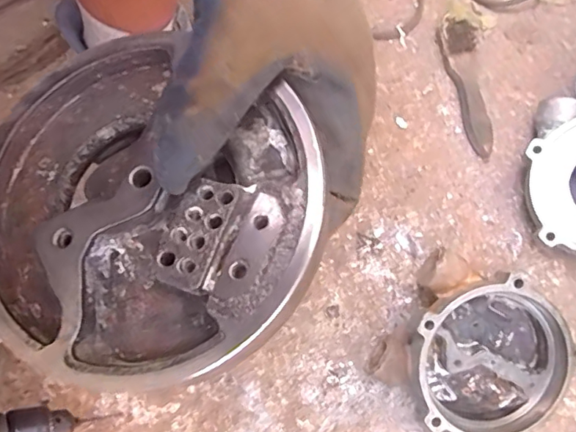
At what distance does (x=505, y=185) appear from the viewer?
2.099 ft

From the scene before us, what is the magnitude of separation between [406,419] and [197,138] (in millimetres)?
478

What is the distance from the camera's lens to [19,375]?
569 millimetres

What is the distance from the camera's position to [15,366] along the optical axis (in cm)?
57.1

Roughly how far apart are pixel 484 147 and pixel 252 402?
41.8 centimetres

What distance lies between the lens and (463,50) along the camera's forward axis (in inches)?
26.36

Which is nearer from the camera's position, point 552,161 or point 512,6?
point 552,161

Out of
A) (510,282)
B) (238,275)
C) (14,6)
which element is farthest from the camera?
(14,6)

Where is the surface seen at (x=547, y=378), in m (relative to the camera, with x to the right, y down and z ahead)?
(0.275, 0.172, 0.530)

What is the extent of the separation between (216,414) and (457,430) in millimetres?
256

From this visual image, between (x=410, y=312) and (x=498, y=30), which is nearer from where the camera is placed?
(x=410, y=312)

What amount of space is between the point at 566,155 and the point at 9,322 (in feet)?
1.935

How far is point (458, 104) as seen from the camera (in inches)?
26.41

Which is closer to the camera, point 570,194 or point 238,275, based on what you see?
point 238,275

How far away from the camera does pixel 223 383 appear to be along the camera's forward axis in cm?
56.3

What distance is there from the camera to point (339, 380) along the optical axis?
57.3 cm

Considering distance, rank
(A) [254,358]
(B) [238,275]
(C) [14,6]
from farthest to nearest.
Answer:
1. (C) [14,6]
2. (A) [254,358]
3. (B) [238,275]

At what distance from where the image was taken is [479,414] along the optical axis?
56.1 centimetres

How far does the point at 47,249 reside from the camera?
201 mm

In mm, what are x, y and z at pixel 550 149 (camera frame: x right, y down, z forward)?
(300, -75, 592)

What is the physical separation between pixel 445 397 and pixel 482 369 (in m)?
0.053

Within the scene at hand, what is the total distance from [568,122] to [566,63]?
0.455 ft

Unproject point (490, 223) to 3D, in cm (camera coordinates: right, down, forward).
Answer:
(24.7, 1.0, 62.5)
